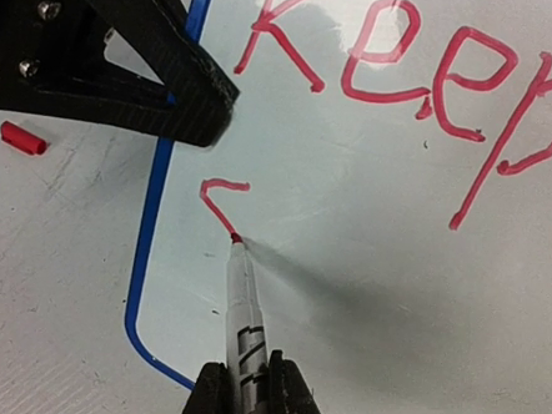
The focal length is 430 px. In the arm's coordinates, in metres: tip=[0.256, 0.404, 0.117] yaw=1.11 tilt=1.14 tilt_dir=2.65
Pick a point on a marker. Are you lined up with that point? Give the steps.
Marker: pixel (246, 344)
Spot straight below the gripper: (255, 381)
Error right in the picture ~ -0.002 m
Error up in the picture ~ 0.007 m
Picture right, in the arm's axes = (cos(yaw), sin(yaw)) = (cos(1.11), sin(1.11)) = (0.445, 0.896)
Picture up, in the arm's axes = (-sin(yaw), cos(yaw)) = (-0.896, 0.445)
Move = error right * picture right + error up * picture up = -0.002 * (0.445, 0.896) + 0.007 * (-0.896, 0.445) = (-0.007, 0.001) m
Goal = tip + move = (0.256, 0.404) + (-0.007, 0.001) = (0.249, 0.405) m
Length of the move = sqrt((-0.007)**2 + 0.001**2) = 0.007 m
Lined up (within 0.02 m)? 0.007 < 0.02, so yes
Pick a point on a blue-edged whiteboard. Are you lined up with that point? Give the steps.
Blue-edged whiteboard: pixel (428, 170)
Spot straight below the gripper: (255, 381)
Error right in the picture ~ 0.045 m
Error up in the picture ~ 0.046 m
Picture right, in the arm's axes = (cos(yaw), sin(yaw)) = (cos(1.11), sin(1.11)) = (0.445, 0.896)
Picture up, in the arm's axes = (-sin(yaw), cos(yaw)) = (-0.896, 0.445)
Move = error right * picture right + error up * picture up = 0.045 * (0.445, 0.896) + 0.046 * (-0.896, 0.445) = (-0.021, 0.061) m
Goal = tip + move = (0.256, 0.404) + (-0.021, 0.061) = (0.235, 0.465) m
Length of the move = sqrt((-0.021)**2 + 0.061**2) = 0.065 m
Lined up (within 0.02 m)? 0.065 >= 0.02, so no
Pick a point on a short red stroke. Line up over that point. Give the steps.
Short red stroke: pixel (215, 182)
Spot straight below the gripper: (255, 381)
Error right in the picture ~ -0.011 m
Error up in the picture ~ 0.061 m
Picture right, in the arm's axes = (cos(yaw), sin(yaw)) = (cos(1.11), sin(1.11)) = (0.445, 0.896)
Picture up, in the arm's axes = (-sin(yaw), cos(yaw)) = (-0.896, 0.445)
Move = error right * picture right + error up * picture up = -0.011 * (0.445, 0.896) + 0.061 * (-0.896, 0.445) = (-0.060, 0.017) m
Goal = tip + move = (0.256, 0.404) + (-0.060, 0.017) = (0.196, 0.421) m
Length of the move = sqrt((-0.060)**2 + 0.017**2) = 0.062 m
Lined up to begin with (within 0.02 m)? 0.062 >= 0.02, so no
